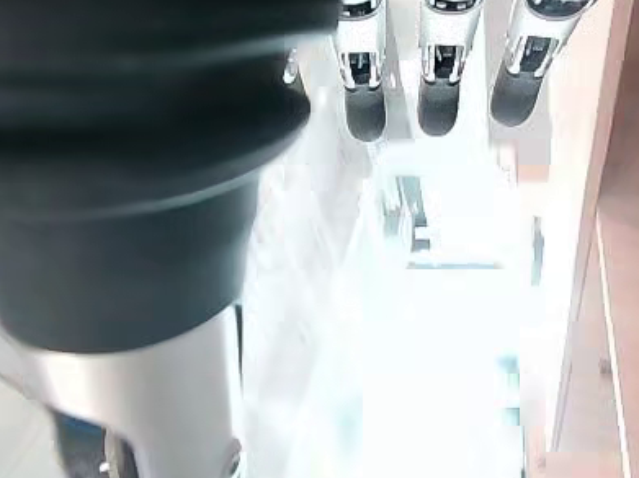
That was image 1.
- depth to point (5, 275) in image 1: 2.6 inches
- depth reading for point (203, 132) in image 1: 2.5 inches
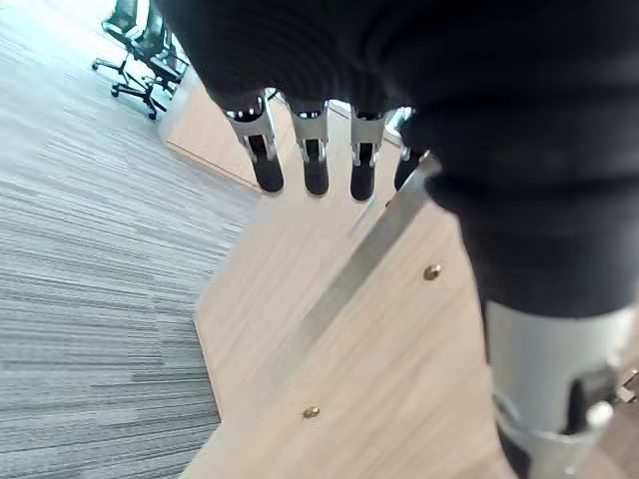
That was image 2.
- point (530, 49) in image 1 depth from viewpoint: 5.7 inches
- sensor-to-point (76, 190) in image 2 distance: 45.8 inches
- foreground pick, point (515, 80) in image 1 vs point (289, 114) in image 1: point (289, 114) in image 1
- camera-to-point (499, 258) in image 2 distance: 2.5 inches
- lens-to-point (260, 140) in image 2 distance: 5.5 inches
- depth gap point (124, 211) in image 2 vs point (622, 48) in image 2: 46.2 inches
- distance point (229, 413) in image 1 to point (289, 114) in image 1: 2.0 inches
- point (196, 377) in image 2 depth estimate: 31.3 inches
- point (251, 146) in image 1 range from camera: 2.6 inches
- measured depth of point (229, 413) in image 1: 3.4 inches
